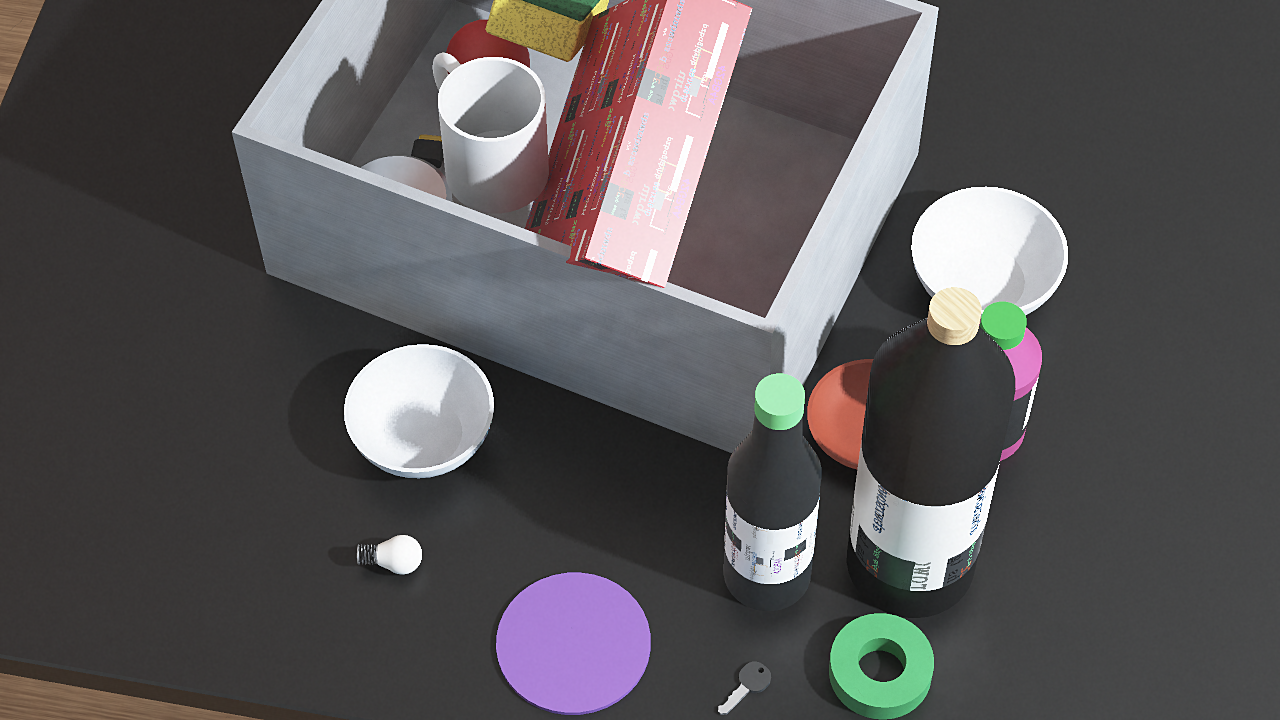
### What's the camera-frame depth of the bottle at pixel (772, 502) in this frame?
The camera sees the bottle at pixel (772, 502) at a depth of 1.52 meters.

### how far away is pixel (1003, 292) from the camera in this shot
Pixel (1003, 292) sits 1.78 meters from the camera.

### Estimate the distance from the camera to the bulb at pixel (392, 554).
The bulb at pixel (392, 554) is at a depth of 1.65 meters.

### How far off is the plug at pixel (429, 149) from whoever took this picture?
The distance between the lens and the plug at pixel (429, 149) is 1.84 meters.

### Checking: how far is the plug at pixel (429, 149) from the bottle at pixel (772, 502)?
From the plug at pixel (429, 149) to the bottle at pixel (772, 502) it is 0.47 meters.

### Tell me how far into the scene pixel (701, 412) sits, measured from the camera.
The range from the camera to pixel (701, 412) is 1.69 meters.

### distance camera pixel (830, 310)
From the viewpoint of this photo, pixel (830, 310) is 1.74 meters away.

